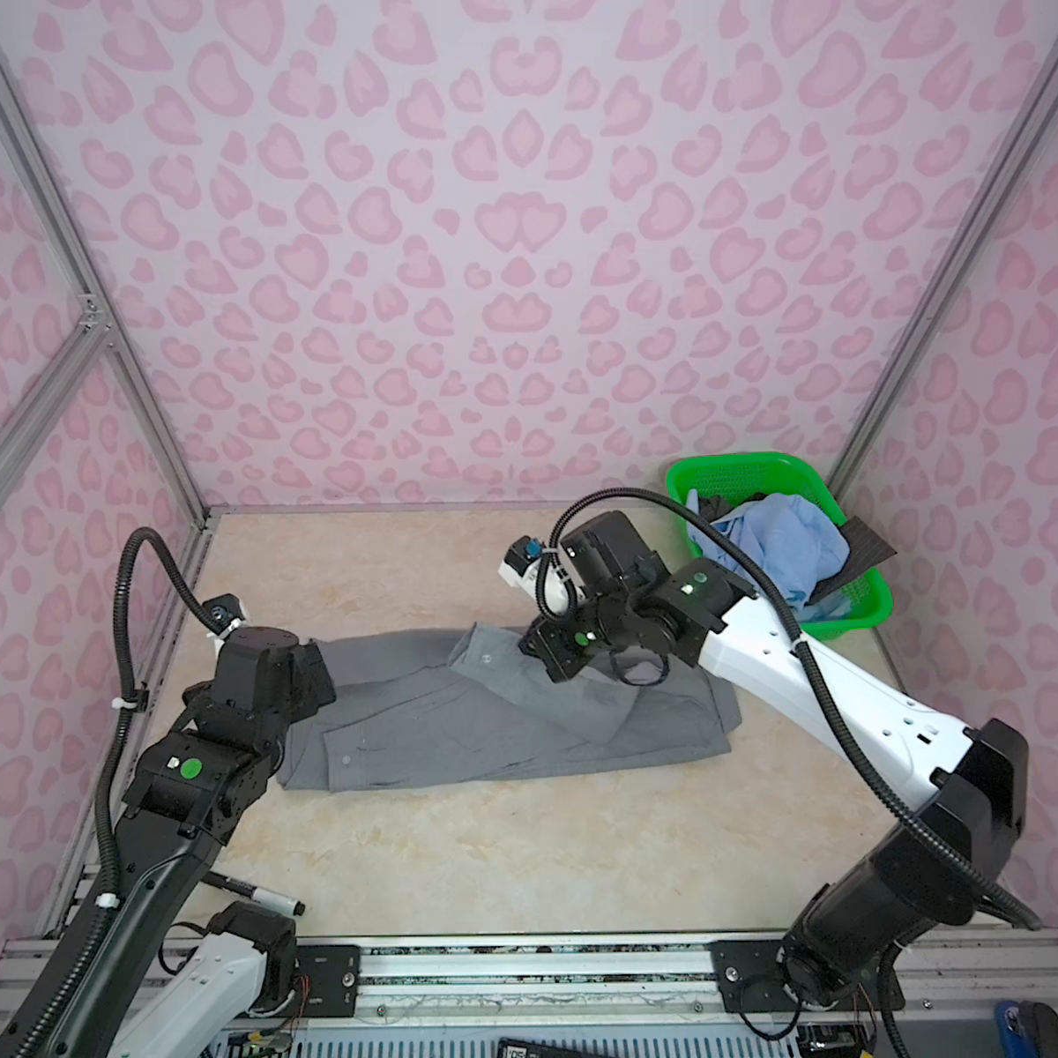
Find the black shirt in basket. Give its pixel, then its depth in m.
(866, 550), 1.009 m
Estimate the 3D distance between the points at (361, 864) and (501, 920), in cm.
18.6
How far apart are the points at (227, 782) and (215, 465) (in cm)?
82.9
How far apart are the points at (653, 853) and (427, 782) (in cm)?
30.6
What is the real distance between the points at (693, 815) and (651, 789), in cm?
6.1
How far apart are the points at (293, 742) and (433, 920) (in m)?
0.302
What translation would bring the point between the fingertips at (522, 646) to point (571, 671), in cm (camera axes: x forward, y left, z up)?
-9.9, -4.4, -1.3
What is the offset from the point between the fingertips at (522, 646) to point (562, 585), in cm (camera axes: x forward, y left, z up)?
-9.6, -3.6, 7.5
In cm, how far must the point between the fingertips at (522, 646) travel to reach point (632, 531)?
23.4
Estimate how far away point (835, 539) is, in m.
1.031
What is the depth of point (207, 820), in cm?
47.0
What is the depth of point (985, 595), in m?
0.905
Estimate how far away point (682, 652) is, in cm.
55.7
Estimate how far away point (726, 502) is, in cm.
110.7
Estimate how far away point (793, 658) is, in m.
0.497
